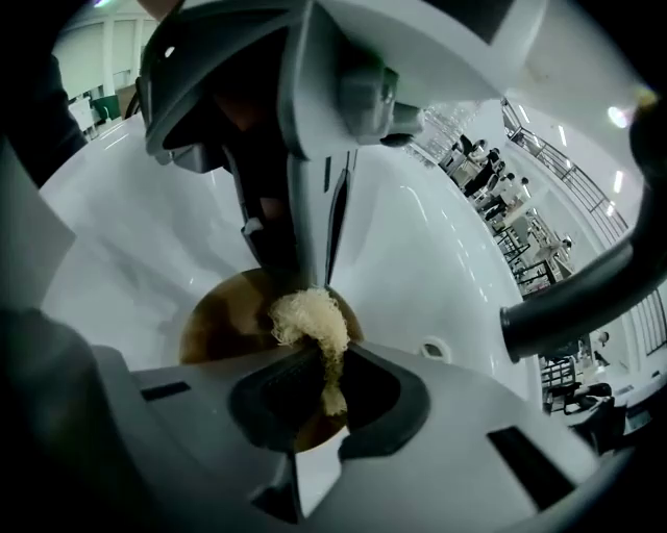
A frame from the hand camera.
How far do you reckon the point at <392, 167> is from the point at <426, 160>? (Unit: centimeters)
8.8 centimeters

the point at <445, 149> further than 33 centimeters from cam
no

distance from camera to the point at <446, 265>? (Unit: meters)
I'd say 0.122 meters.

